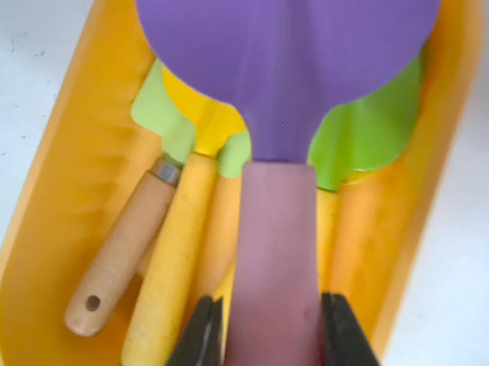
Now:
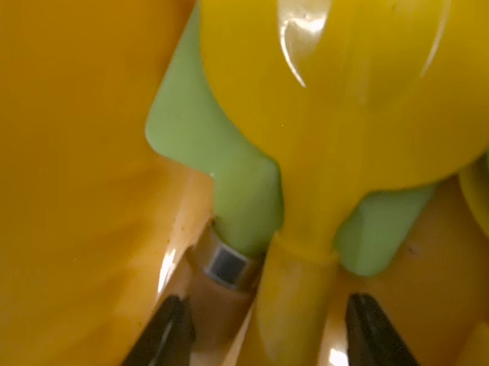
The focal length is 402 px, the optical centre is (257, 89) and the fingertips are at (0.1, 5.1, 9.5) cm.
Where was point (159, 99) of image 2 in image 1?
[139, 94]
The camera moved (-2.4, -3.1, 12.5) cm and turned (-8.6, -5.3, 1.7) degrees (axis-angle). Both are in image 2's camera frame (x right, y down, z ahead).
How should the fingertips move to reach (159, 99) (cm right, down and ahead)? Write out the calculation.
Same point in image 1: (139, 94)
Lens distortion: small
With the camera's turn undone = (139, 94) rotated by (8.6, 5.3, -1.7) degrees = (177, 37)
Parallax in y = 37 - 99 = -62 px
Pixels from centre = 37 - 89 = -52 px
Depth = (focal length * move down - pixels from centre * move ahead) / parallax = (402 * (-3.1) - (-52) * 12.5) / (-62) = (-1246.2 - (-650)) / (-62) = -596.2 / (-62) = 9.6 cm
Right of the camera = (x - centre x) * depth / focal length = (159 - 257) * 9.6 / 402 = -2.3 cm
Down from the camera = (y - centre y) * depth / focal length = (99 - 89) * 9.6 / 402 = 0.2 cm
Offset = (right, down, depth) - fingertips = (-2.3, 0.2, 9.6) - (0.1, 5.1, 9.5) = (-2.4, -4.9, 0.1) cm
Between the fingers? no
